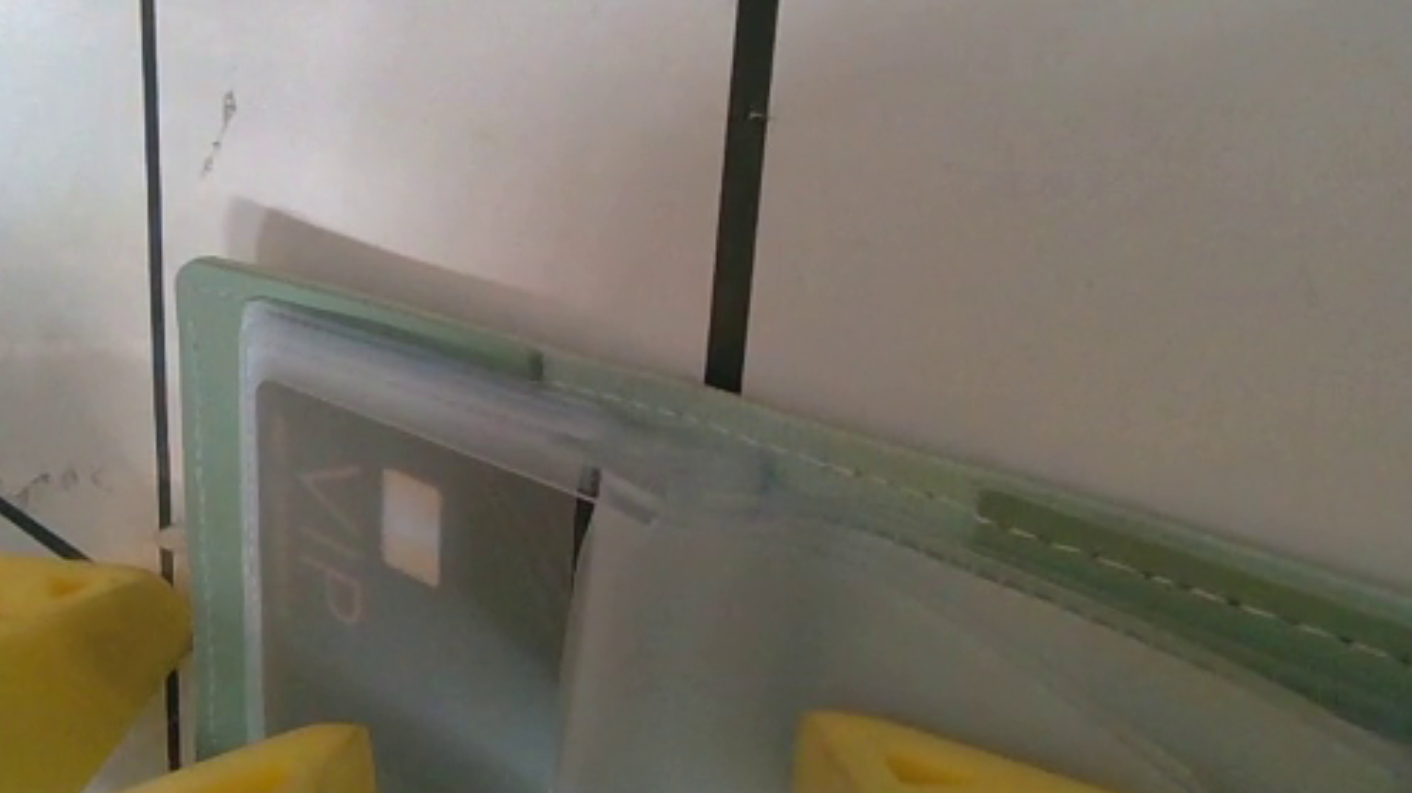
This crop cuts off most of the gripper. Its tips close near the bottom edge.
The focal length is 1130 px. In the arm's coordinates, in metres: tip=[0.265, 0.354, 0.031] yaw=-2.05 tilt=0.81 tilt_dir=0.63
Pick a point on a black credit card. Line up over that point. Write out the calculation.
Black credit card: at (416, 564)
Spot straight below the gripper: (662, 733)
Error right in the image ≈ -0.031 m
Error up in the image ≈ 0.010 m
Image right, in the arm's axes = (cos(yaw), sin(yaw)) = (cos(-2.05), sin(-2.05)) = (-0.461, -0.887)
Image up, in the arm's axes = (-sin(yaw), cos(yaw)) = (0.887, -0.461)
Move = error right × image right + error up × image up = -0.031 × (-0.461, -0.887) + 0.010 × (0.887, -0.461) = (0.023, 0.023) m
Goal = tip + move = (0.265, 0.354) + (0.023, 0.023) = (0.288, 0.377) m
Length of the move = √(0.023² + 0.023²) = 0.033 m
Lined up before moving (within 0.02 m)? 0.033 ≥ 0.02, so no
